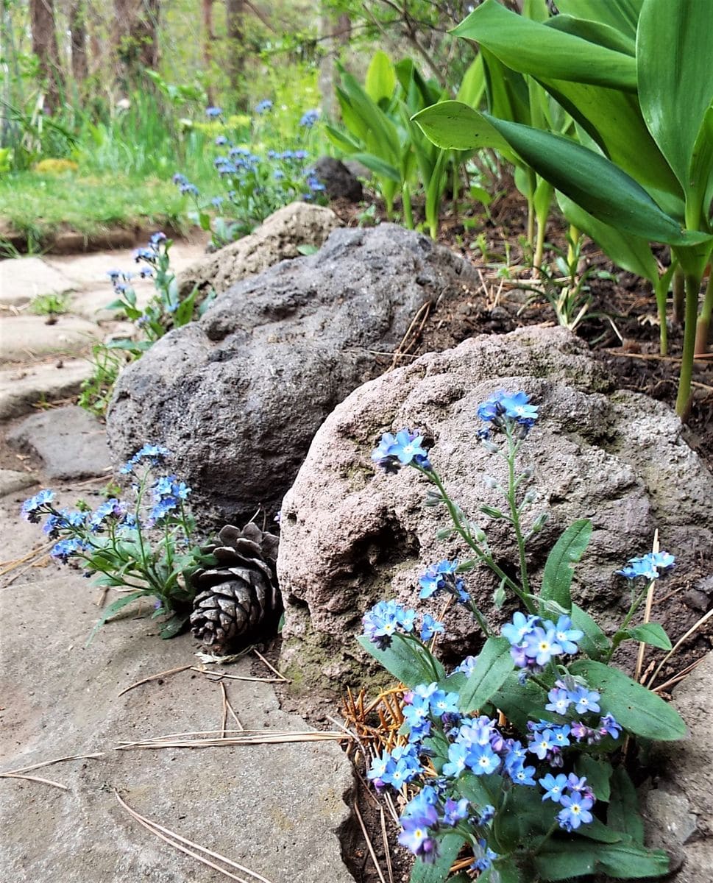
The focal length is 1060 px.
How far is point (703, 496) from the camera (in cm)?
59.5
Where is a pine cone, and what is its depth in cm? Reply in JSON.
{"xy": [237, 591], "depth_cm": 65.1}
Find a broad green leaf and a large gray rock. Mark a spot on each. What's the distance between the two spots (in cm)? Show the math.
Broad green leaf: pixel (594, 182), depth ≈ 62.7 cm
Large gray rock: pixel (276, 365), depth ≈ 73.0 cm
Gap across the image ≈ 22.1 cm
Depth gap = 73.0 - 62.7 = 10.3 cm
Total distance = √(gap across the image² + depth gap²) = √(22.1² + 10.3²) = 24.4 cm
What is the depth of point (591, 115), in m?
0.697
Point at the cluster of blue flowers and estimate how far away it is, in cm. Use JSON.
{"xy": [482, 760], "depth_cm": 45.5}
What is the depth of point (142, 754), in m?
0.570
